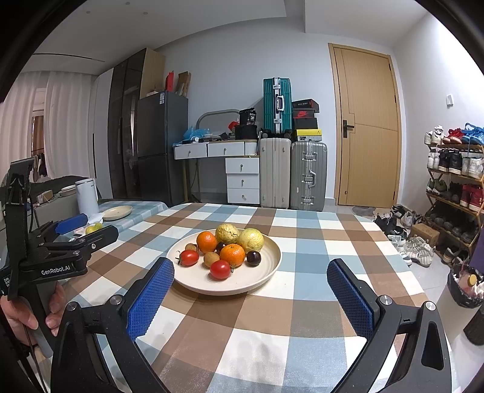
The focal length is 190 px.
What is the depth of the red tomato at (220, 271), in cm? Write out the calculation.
Actual size ≈ 3.0 cm
Edge pixels: (220, 259), (220, 279)
Apparent size = 279 − 259 = 20 px
Depth = focal length × actual size ÷ apparent size = 190 × 3.0 ÷ 20 = 28.5 cm
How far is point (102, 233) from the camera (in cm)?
14.7
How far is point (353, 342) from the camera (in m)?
0.146
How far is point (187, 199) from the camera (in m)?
2.301
